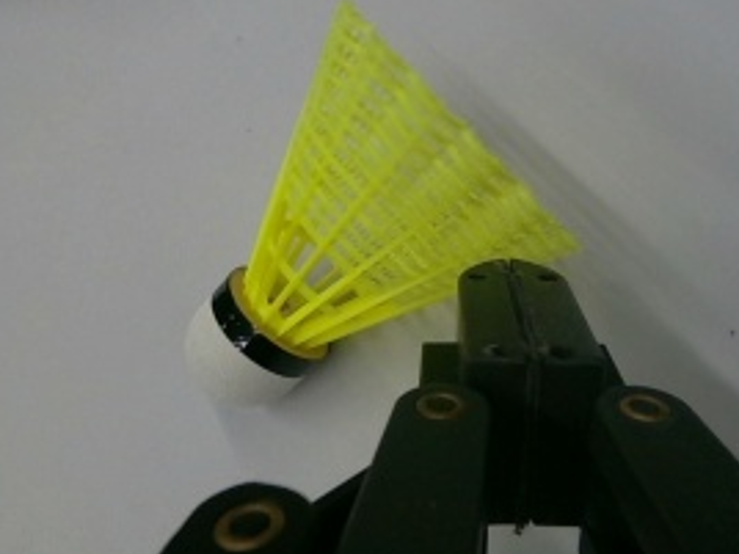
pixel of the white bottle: Not found.
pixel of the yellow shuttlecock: (395, 243)
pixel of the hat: Can't see any hat.
